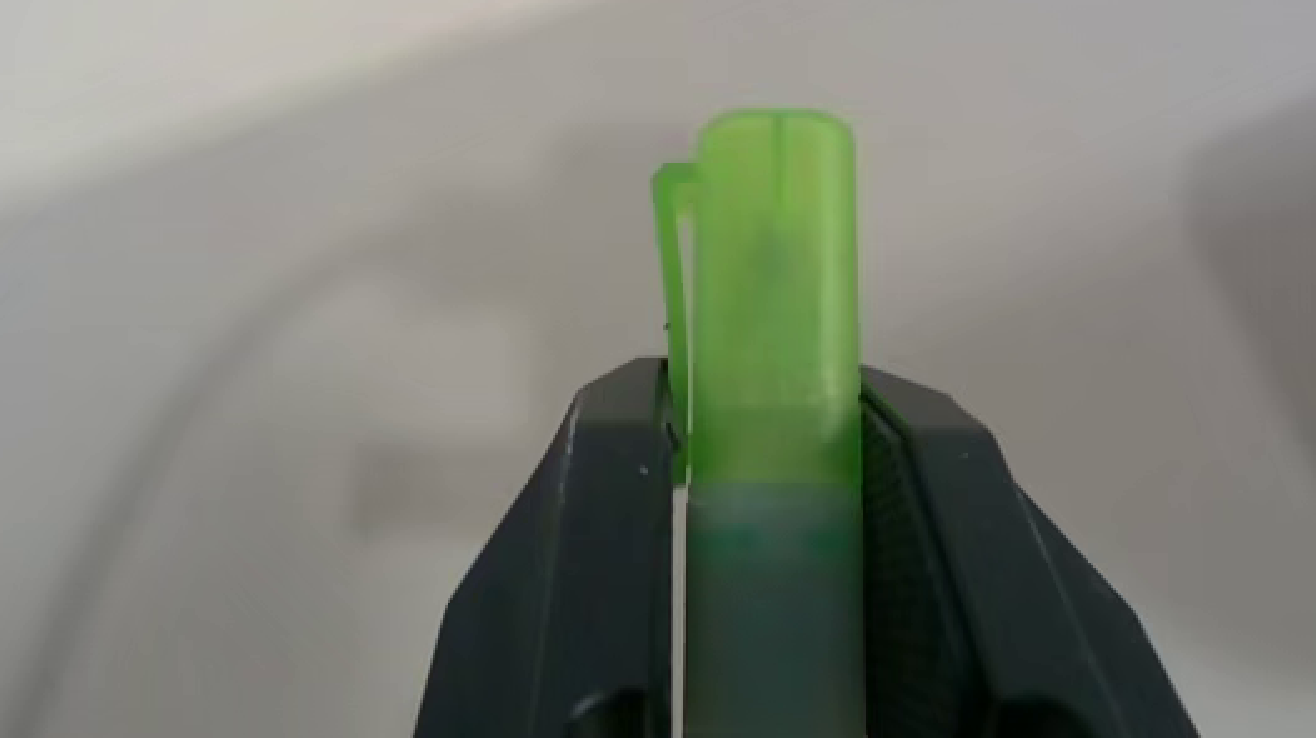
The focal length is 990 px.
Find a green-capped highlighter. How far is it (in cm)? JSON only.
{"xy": [769, 366], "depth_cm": 8.9}
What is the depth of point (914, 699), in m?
0.069
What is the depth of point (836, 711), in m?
0.083
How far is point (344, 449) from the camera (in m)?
0.188
